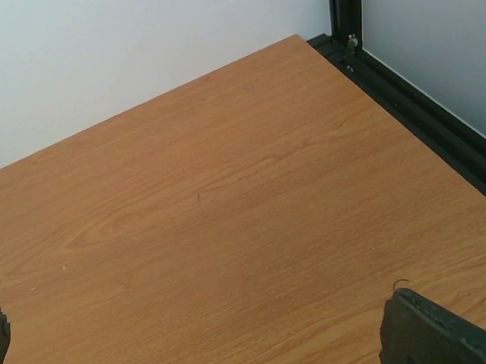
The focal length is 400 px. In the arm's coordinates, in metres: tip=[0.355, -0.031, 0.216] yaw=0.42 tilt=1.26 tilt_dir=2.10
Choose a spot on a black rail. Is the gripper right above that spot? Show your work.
Black rail: at (430, 120)
Going straight down, the gripper lands: below the image
Gap right in the image ≈ 0.174 m
Gap up in the image ≈ 0.267 m
Image right, in the arm's axes = (cos(yaw), sin(yaw)) = (cos(0.42), sin(0.42)) = (0.913, 0.408)
Image up, in the arm's axes = (-sin(yaw), cos(yaw)) = (-0.408, 0.913)
Move = gap right × image right + gap up × image up = 0.174 × (0.913, 0.408) + 0.267 × (-0.408, 0.913) = (0.050, 0.315) m
New position = tip + move = (0.355, -0.031) + (0.050, 0.315) = (0.405, 0.284) m
Length of the move = √(0.050² + 0.315²) = 0.319 m
Lined up (within 0.02 m)? 0.319 ≥ 0.02, so no
